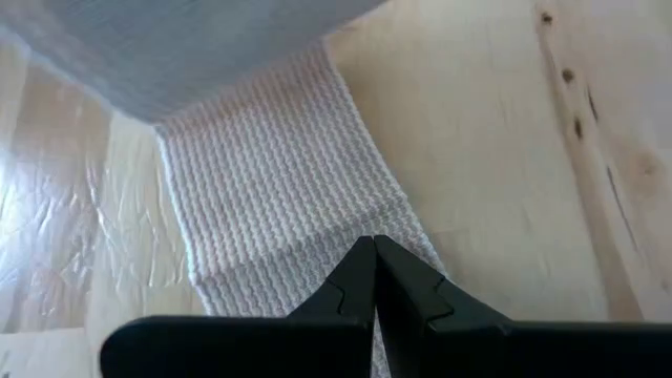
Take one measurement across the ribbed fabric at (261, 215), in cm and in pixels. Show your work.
Real size ≈ 7.4 cm
Endpoints: (188, 253), (379, 154)
Apparent size = √((379 − 188)² + (253 − 154)²) = 215 px
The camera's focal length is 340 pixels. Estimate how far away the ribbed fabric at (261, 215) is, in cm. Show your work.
Distance from the camera = focal length × real size / apparent size = 340 × 7.4 / 215 = 11.7 cm
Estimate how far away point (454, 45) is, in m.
0.13
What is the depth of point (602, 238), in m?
0.11
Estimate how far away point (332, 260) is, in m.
0.11
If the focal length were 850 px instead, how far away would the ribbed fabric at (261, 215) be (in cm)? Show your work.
Distance from the camera = focal length × real size / apparent size = 850 × 7.4 / 215 = 29.3 cm
